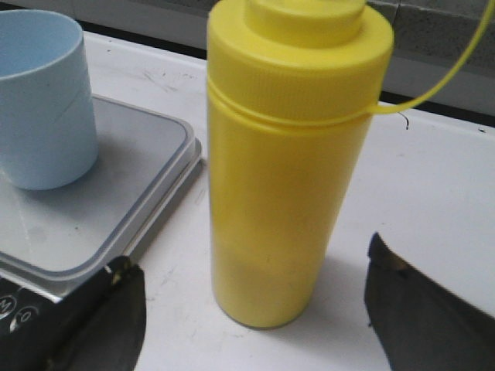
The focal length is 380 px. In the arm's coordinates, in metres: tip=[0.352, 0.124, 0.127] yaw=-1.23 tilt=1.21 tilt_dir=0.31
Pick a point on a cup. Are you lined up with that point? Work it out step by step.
Cup: pixel (49, 144)
Where the gripper would land if lowered vertically: below the image
Offset right in the image ≈ -0.107 m
Offset up in the image ≈ 0.100 m
Image right, in the arm's axes = (cos(yaw), sin(yaw)) = (cos(-1.23), sin(-1.23)) = (0.334, -0.942)
Image up, in the arm's axes = (-sin(yaw), cos(yaw)) = (0.942, 0.334)
Move = offset right × image right + offset up × image up = -0.107 × (0.334, -0.942) + 0.100 × (0.942, 0.334) = (0.058, 0.134) m
Goal = tip + move = (0.352, 0.124) + (0.058, 0.134) = (0.410, 0.258) m
Length of the move = √(0.058² + 0.134²) = 0.146 m
Lined up (within 0.02 m)? 0.146 ≥ 0.02, so no
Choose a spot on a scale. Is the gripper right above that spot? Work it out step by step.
Scale: pixel (60, 233)
Where the gripper would land if lowered vertically: below the image
Offset right in the image ≈ -0.103 m
Offset up in the image ≈ 0.074 m
Image right, in the arm's axes = (cos(yaw), sin(yaw)) = (cos(-1.23), sin(-1.23)) = (0.334, -0.942)
Image up, in the arm's axes = (-sin(yaw), cos(yaw)) = (0.942, 0.334)
Move = offset right × image right + offset up × image up = -0.103 × (0.334, -0.942) + 0.074 × (0.942, 0.334) = (0.035, 0.122) m
Goal = tip + move = (0.352, 0.124) + (0.035, 0.122) = (0.387, 0.246) m
Length of the move = √(0.035² + 0.122²) = 0.127 m
Lined up (within 0.02 m)? 0.127 ≥ 0.02, so no
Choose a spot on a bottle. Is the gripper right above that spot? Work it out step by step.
Bottle: pixel (298, 66)
Where the gripper would land if lowered vertically: below the image
Offset right in the image ≈ 0.010 m
Offset up in the image ≈ 0.037 m
Image right, in the arm's axes = (cos(yaw), sin(yaw)) = (cos(-1.23), sin(-1.23)) = (0.334, -0.942)
Image up, in the arm's axes = (-sin(yaw), cos(yaw)) = (0.942, 0.334)
Move = offset right × image right + offset up × image up = 0.010 × (0.334, -0.942) + 0.037 × (0.942, 0.334) = (0.038, 0.003) m
Goal = tip + move = (0.352, 0.124) + (0.038, 0.003) = (0.390, 0.127) m
Length of the move = √(0.038² + 0.003²) = 0.038 m
Lined up (within 0.02 m)? 0.038 ≥ 0.02, so no
